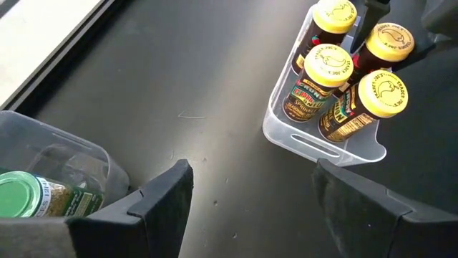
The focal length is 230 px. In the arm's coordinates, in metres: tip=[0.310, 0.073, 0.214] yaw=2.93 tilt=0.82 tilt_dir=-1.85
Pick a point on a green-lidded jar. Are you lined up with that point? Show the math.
Green-lidded jar: pixel (36, 196)
Going straight down, the gripper lands at: (228, 219)
Error right in the picture: about -0.154 m
Error up in the picture: about 0.003 m
Picture right, in the arm's axes = (cos(yaw), sin(yaw)) = (cos(2.93), sin(2.93)) = (-0.978, 0.210)
Picture up, in the arm's axes = (-sin(yaw), cos(yaw)) = (-0.210, -0.978)
Move = error right * picture right + error up * picture up = -0.154 * (-0.978, 0.210) + 0.003 * (-0.210, -0.978) = (0.150, -0.035) m
Target = tip + move = (0.310, 0.073) + (0.150, -0.035) = (0.460, 0.038) m
Distance to move = sqrt(0.150^2 + (-0.035)^2) = 0.154 m
Lined up (within 0.02 m)? 0.154 >= 0.02, so no
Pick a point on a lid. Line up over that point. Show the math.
Lid: pixel (382, 90)
Going straight down, the gripper lands at: (228, 219)
Error right in the picture: about 0.147 m
Error up in the picture: about 0.109 m
Picture right, in the arm's axes = (cos(yaw), sin(yaw)) = (cos(2.93), sin(2.93)) = (-0.978, 0.210)
Picture up, in the arm's axes = (-sin(yaw), cos(yaw)) = (-0.210, -0.978)
Move = error right * picture right + error up * picture up = 0.147 * (-0.978, 0.210) + 0.109 * (-0.210, -0.978) = (-0.167, -0.076) m
Target = tip + move = (0.310, 0.073) + (-0.167, -0.076) = (0.143, -0.003) m
Distance to move = sqrt((-0.167)^2 + (-0.076)^2) = 0.183 m
Lined up before the move (within 0.02 m)? 0.183 >= 0.02, so no
